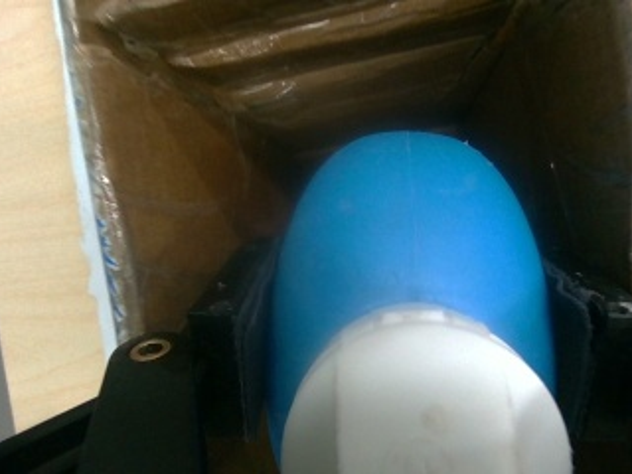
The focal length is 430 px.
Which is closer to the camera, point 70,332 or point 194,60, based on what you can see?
point 194,60

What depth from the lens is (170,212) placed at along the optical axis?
107 mm

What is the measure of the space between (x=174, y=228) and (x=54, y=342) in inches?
9.67

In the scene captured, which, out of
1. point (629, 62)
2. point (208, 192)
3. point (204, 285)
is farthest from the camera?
point (208, 192)

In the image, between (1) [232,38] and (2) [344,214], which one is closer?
(2) [344,214]

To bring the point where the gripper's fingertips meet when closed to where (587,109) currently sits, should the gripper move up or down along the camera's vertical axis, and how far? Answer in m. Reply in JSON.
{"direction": "up", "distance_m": 0.034}

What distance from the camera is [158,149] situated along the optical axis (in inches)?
4.21

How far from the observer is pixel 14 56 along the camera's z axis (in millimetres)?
302

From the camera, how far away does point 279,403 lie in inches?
3.20

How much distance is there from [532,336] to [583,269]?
0.63 inches

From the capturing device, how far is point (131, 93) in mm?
100

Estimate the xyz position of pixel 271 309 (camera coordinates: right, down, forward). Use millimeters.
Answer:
(-9, 15, 89)

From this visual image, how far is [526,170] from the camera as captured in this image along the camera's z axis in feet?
0.38

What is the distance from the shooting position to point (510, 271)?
0.08 m

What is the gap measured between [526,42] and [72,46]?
0.11 m

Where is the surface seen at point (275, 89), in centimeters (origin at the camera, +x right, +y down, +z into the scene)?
(-1.3, -4.9, 14.5)

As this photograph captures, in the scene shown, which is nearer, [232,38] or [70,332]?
[232,38]

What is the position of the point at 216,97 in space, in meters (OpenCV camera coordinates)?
(-0.031, -0.044, 0.138)

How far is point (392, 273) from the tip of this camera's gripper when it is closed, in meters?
0.04

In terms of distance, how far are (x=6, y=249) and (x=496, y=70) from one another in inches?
12.65

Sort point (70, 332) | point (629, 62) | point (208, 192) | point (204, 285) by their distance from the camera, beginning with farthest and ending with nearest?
point (70, 332) > point (208, 192) > point (204, 285) > point (629, 62)

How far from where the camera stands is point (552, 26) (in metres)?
0.09

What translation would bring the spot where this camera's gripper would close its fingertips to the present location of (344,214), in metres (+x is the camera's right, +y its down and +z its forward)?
(-0.015, -0.012, -0.030)

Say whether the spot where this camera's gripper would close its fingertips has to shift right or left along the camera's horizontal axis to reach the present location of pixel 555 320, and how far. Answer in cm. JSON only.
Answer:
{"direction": "right", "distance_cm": 2.6}

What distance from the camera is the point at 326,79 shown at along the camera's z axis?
0.14 m

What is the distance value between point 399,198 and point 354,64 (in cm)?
7.2

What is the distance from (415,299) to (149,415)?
0.140 feet
